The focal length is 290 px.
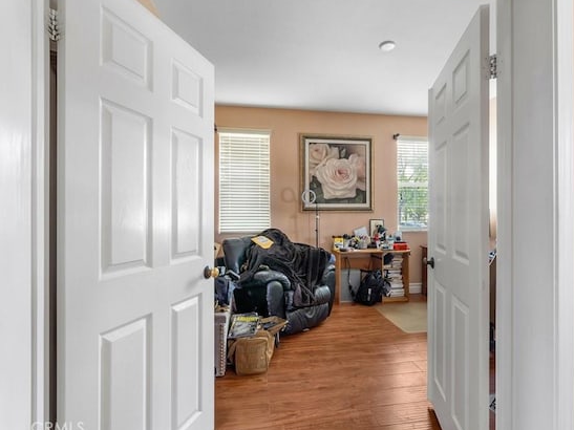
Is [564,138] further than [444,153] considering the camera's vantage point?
No

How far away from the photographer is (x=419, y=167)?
4.18m

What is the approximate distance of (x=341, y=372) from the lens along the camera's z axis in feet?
6.81

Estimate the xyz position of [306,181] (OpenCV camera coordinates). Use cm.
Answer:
(29, -46, 399)

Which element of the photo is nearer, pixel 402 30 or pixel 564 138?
pixel 564 138

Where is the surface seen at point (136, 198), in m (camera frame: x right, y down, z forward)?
(-0.55, -0.06, 1.09)

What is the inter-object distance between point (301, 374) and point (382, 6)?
2612 millimetres

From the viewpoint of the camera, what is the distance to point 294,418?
1.63m

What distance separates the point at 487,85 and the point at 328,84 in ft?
7.52

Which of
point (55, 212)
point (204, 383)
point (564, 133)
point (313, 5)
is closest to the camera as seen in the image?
point (564, 133)

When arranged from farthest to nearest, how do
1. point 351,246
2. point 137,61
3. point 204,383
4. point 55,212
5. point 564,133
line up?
point 351,246
point 204,383
point 137,61
point 55,212
point 564,133

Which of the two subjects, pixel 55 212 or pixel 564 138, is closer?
pixel 564 138

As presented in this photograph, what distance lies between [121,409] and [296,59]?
2.69m

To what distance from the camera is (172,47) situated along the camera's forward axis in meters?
1.23

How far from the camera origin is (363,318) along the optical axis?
3172mm

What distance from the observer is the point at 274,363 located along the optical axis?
2.25 metres

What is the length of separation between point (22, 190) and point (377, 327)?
9.61 feet

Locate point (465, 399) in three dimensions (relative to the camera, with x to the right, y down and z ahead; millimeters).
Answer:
(773, 795, 1201)

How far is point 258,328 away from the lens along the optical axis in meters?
2.28

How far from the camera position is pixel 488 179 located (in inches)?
41.8

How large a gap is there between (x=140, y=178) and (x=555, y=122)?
1.34 meters

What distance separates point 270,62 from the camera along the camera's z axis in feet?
8.72

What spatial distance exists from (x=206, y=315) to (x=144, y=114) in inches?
37.7
